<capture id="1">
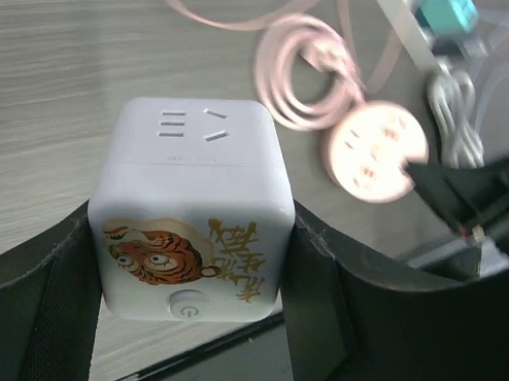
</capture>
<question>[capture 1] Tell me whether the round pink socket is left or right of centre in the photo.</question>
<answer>right</answer>
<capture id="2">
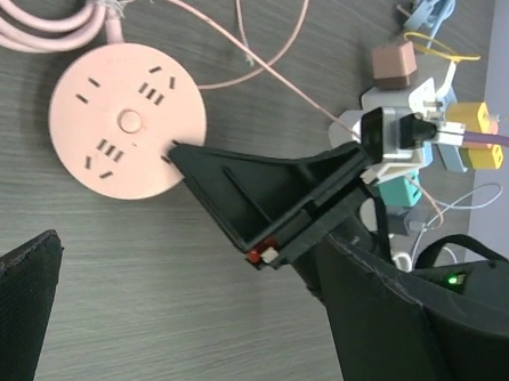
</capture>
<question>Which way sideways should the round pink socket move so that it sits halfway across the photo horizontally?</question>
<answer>right</answer>
